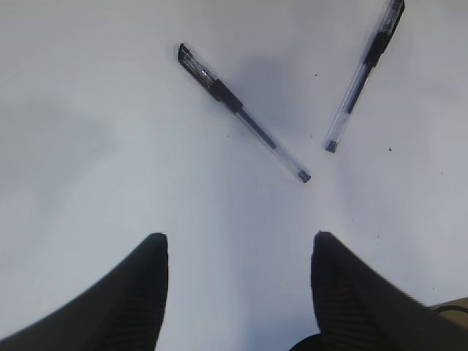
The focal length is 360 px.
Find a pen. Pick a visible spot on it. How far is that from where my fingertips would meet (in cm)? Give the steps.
Where the fingertips would meet: pixel (241, 257), depth ≈ 12.0 cm
Pen: pixel (205, 77), depth ≈ 29.1 cm
Forward = object depth − fingertip depth = 29.1 − 12.0 = 17.1 cm
Right of the fingertips ≈ -2.5 cm
Down from the fingertips ≈ -10.1 cm
Straight-line distance = √(forward² + right² + down²) = √(17.1² + (-2.5)² + (-10.1)²) = 20.0 cm
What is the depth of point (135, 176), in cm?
28.8
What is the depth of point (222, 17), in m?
0.30
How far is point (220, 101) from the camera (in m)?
0.30
